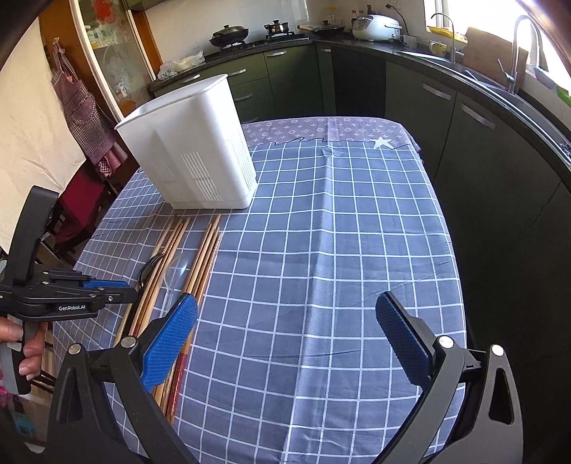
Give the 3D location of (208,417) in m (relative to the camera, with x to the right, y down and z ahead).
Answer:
(-0.068, 0.163, 0.139)

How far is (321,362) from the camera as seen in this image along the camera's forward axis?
0.521ft

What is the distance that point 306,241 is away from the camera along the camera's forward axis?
9.11 inches

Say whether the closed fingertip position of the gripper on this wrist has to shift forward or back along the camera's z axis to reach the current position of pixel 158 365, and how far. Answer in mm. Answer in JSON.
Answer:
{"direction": "back", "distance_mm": 64}

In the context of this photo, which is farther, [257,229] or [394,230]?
[257,229]

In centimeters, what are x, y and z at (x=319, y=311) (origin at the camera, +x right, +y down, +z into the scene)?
(3.2, 6.7, 18.5)

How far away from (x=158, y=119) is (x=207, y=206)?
0.137 meters

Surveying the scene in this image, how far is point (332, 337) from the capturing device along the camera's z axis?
170mm

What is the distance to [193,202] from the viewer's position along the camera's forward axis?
11.07 inches

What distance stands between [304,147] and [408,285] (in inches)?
10.14

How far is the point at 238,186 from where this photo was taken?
0.244 m

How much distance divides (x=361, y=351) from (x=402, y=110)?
0.931m

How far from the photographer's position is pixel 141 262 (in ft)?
0.850

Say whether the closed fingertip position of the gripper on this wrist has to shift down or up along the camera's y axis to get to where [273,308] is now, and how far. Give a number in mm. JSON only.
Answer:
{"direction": "down", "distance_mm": 30}

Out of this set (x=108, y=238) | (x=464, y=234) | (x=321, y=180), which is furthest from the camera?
(x=464, y=234)

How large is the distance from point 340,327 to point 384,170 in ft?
0.715

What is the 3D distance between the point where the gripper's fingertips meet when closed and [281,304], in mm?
72

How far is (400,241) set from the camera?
8.26 inches

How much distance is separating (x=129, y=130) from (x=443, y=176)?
884 mm

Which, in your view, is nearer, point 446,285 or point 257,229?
point 446,285

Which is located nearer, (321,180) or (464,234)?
(321,180)

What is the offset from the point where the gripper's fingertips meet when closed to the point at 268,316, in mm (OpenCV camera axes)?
(-15, 38, 62)

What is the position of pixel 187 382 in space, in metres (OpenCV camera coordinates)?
(-0.092, 0.140, 0.161)

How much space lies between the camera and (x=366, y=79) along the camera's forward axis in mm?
851

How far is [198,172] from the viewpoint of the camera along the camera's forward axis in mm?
228

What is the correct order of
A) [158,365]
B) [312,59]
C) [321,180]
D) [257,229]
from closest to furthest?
[158,365] < [257,229] < [321,180] < [312,59]

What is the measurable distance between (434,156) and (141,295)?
3.011 ft
